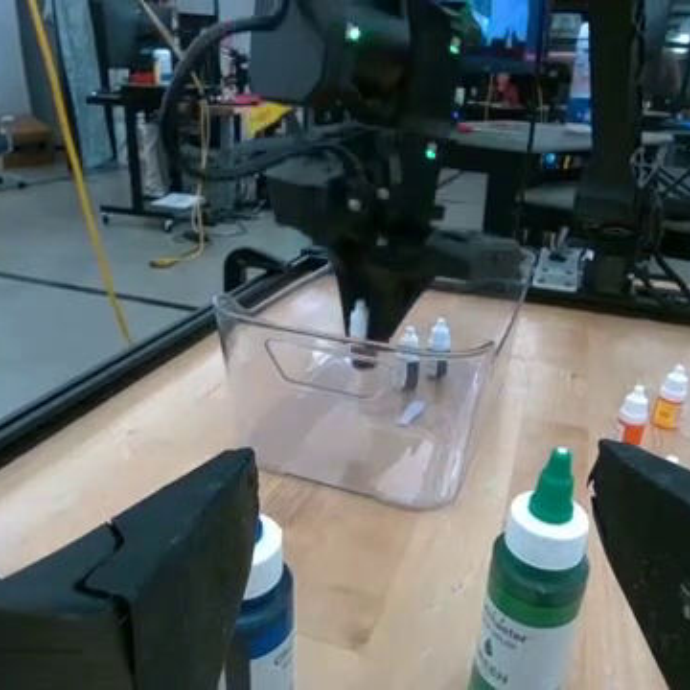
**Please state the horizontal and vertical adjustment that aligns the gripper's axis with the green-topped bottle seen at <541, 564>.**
You'd move 5.0cm right and 8.4cm down.

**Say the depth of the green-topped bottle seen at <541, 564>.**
Its depth is about 21.0cm.

